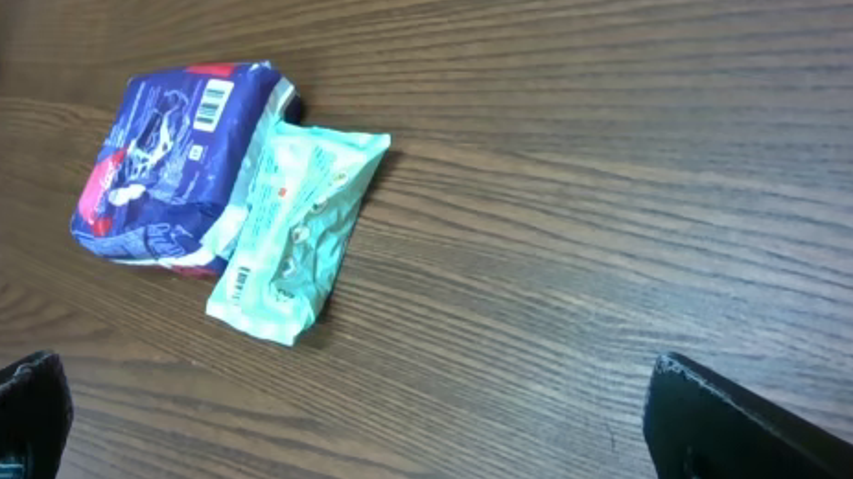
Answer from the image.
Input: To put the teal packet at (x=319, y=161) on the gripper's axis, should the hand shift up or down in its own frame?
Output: Down
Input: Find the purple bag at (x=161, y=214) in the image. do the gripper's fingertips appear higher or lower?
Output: Lower
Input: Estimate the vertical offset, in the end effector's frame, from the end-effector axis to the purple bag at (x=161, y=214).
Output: 0.095 m down
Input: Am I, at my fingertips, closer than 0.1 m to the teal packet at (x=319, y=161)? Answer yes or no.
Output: No
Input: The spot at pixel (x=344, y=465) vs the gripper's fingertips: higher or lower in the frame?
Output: Lower
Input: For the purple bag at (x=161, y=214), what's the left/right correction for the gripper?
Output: 0.111 m to the left
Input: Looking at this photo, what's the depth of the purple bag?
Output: Approx. 0.340 m
